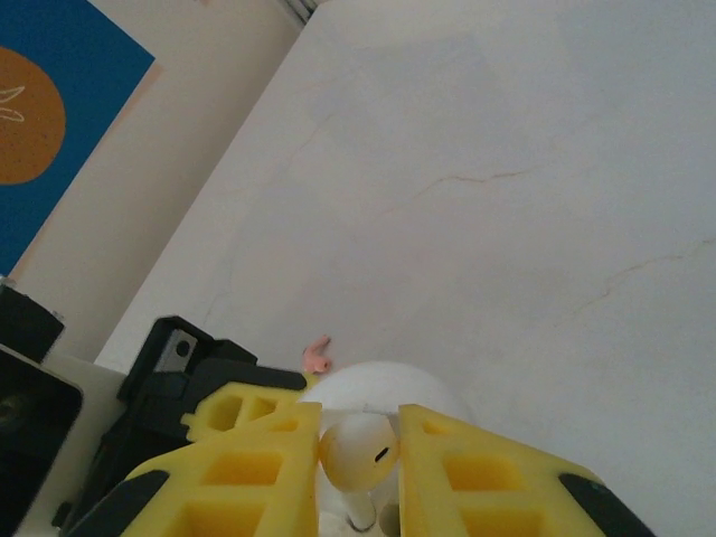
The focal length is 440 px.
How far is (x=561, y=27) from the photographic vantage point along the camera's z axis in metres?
0.351

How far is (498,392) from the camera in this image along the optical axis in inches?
9.84

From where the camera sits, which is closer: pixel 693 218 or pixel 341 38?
pixel 693 218

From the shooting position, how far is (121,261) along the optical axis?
0.648 meters

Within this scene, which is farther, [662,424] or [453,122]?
[453,122]

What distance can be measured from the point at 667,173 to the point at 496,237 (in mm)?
102

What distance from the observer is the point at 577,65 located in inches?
12.72

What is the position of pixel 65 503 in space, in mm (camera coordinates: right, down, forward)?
(-90, 73, 135)

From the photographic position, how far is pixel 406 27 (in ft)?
1.627

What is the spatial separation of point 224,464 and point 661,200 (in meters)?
0.268

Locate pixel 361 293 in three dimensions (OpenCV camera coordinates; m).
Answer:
(0.005, 0.020, 0.349)

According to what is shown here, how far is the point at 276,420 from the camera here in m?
0.081

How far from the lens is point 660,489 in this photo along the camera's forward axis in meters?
0.189

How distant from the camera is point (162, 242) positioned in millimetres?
682

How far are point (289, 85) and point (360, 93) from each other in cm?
17.2

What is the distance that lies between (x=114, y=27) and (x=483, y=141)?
0.530 meters

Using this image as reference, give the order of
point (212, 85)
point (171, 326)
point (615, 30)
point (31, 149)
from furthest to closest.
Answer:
point (212, 85) > point (31, 149) > point (615, 30) > point (171, 326)
